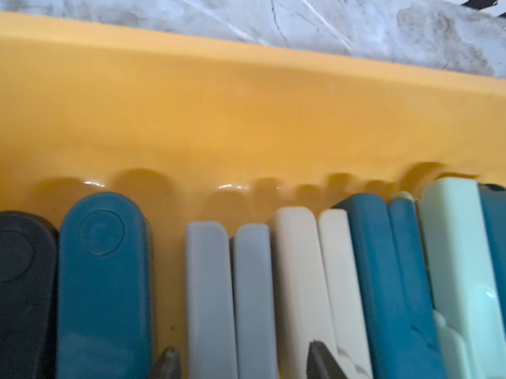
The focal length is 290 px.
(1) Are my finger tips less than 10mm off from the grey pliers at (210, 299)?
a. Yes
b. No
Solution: b. No
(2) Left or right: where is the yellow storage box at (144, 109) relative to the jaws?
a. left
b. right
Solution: a. left
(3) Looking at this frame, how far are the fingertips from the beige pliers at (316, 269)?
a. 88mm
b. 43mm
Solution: b. 43mm
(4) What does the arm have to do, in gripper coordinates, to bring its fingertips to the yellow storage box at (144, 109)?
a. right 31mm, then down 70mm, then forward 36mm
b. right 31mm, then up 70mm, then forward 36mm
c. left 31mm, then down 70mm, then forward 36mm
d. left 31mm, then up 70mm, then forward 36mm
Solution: d. left 31mm, then up 70mm, then forward 36mm
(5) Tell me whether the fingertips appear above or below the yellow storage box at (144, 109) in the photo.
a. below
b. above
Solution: a. below
